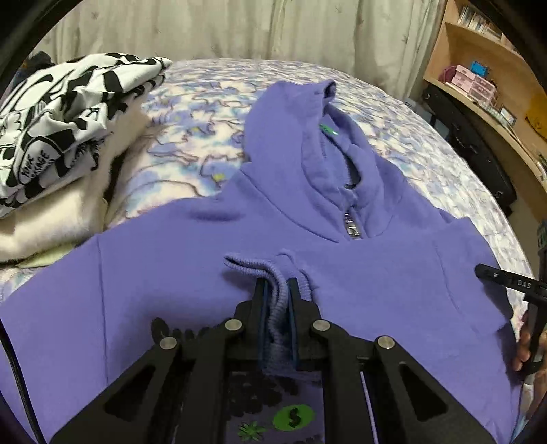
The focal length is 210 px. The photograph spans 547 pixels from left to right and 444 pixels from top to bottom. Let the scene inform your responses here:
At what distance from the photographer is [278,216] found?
183 mm

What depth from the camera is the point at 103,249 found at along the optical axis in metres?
0.127

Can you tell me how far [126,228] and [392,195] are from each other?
0.282 m

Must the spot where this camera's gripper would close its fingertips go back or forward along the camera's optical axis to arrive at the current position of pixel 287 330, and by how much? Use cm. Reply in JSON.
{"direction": "back", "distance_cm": 3.6}

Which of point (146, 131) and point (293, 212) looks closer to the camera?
point (293, 212)

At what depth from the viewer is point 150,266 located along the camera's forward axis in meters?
0.134

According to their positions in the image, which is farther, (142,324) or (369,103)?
(369,103)

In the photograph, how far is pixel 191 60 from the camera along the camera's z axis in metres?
0.621

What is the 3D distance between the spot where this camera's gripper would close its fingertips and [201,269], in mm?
53

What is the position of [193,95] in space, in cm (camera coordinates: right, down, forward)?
(-15.8, -27.4, 33.5)

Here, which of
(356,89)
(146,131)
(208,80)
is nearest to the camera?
(146,131)

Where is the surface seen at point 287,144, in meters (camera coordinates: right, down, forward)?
(0.017, -0.100, 0.227)

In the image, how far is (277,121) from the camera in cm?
25.1

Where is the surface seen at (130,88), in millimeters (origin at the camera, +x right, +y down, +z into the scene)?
(-137, -138, 132)

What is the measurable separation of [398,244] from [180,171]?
0.246 metres

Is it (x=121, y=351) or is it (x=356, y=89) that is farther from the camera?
(x=356, y=89)

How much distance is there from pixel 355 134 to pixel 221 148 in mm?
198

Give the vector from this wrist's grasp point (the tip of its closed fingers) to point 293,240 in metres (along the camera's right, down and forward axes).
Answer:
(0.018, -0.028, 0.044)

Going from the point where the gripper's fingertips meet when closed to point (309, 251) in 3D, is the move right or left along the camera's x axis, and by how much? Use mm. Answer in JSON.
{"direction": "right", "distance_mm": 30}

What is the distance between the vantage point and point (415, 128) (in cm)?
50.7

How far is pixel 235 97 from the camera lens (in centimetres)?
34.5

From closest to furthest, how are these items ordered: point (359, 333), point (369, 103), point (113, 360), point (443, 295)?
point (113, 360) → point (359, 333) → point (443, 295) → point (369, 103)

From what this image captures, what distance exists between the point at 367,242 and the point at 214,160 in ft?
0.618

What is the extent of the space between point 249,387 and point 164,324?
2.68 inches

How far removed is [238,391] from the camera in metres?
0.101

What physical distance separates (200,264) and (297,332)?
0.096 meters

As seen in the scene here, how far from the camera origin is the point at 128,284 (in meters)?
0.121
